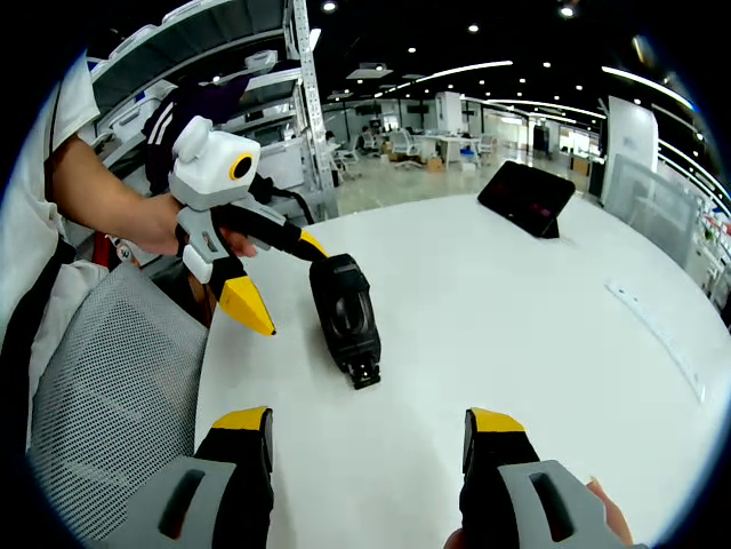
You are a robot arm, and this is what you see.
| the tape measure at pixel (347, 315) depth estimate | 7.7 inches |
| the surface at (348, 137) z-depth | 190.4 inches |
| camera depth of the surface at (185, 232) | 6.0 inches |
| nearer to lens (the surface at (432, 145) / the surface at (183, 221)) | the surface at (183, 221) |
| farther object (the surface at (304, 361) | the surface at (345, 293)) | the surface at (304, 361) |
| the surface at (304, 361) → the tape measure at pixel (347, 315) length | 3.2 inches |
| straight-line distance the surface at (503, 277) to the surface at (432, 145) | 181.1 inches |
